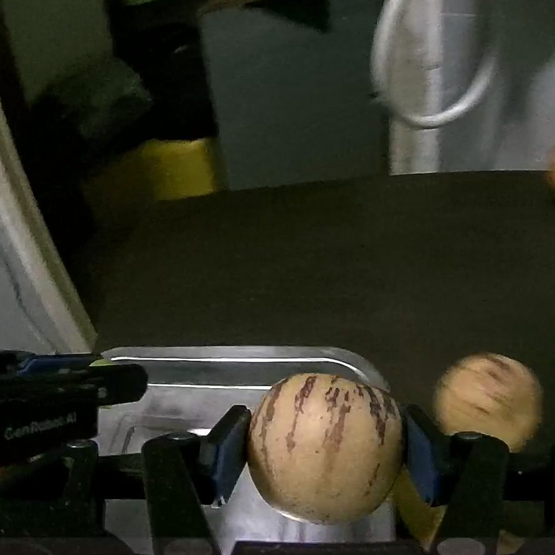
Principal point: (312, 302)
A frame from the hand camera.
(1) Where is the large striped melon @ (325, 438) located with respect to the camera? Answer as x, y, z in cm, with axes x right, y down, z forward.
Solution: (0.0, 3.5, 11.6)
